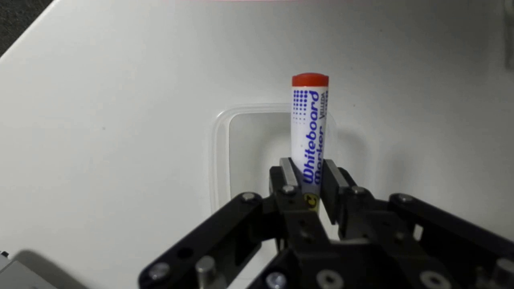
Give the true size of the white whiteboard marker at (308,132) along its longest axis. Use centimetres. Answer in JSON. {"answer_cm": 6.6}
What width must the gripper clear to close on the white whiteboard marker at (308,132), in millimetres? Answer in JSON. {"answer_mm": 19}
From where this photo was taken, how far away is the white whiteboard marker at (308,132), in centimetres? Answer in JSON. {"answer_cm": 15.8}
